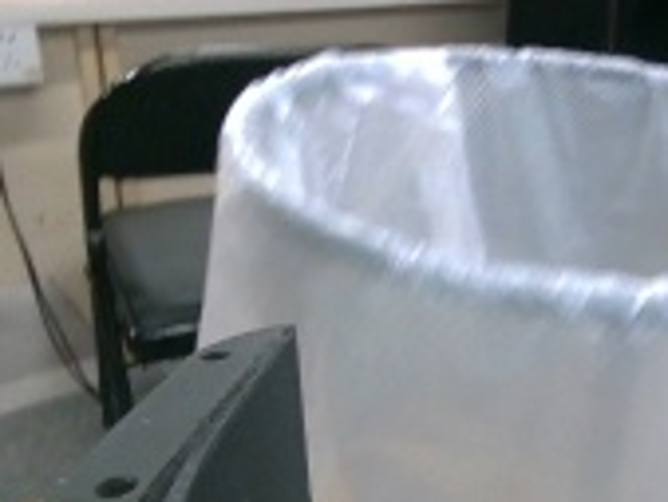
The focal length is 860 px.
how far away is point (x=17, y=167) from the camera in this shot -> ~1510 millimetres
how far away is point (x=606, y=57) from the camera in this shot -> ~1626 millimetres
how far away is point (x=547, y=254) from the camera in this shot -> ~407 millimetres
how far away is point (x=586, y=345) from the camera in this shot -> ~184 millimetres
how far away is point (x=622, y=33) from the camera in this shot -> ~1625 millimetres
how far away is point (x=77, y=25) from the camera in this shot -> ~1482 millimetres
